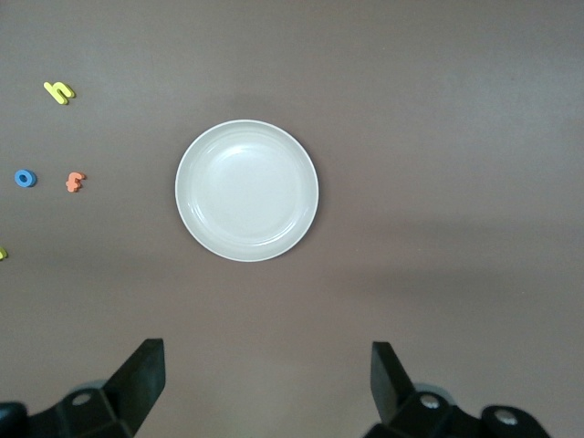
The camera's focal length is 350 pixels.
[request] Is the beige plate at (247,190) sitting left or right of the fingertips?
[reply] Left
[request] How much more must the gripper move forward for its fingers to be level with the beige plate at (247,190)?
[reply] About 35.5 cm
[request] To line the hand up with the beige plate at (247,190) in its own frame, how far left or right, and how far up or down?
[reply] Left 5.3 cm, then up 6.3 cm
